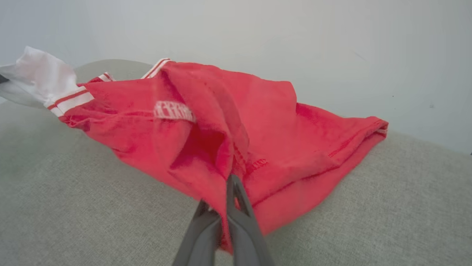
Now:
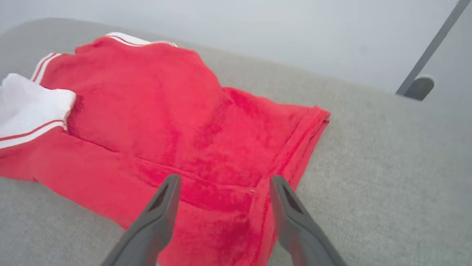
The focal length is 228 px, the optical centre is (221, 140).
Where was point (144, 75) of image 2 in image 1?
hidden
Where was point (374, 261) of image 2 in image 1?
out of view
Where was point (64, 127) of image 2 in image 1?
moved
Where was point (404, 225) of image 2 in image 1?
out of view
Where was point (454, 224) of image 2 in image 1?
out of view
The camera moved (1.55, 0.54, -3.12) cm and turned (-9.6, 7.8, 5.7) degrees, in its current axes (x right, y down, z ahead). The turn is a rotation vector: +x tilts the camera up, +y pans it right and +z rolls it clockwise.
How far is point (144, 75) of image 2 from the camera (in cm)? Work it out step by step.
Same point in image 1: hidden, so can't triangulate
Depth by eye: about 31.6 cm
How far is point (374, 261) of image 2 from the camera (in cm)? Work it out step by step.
Same point in image 1: out of view, so can't triangulate
Depth by eye: about 18.2 cm
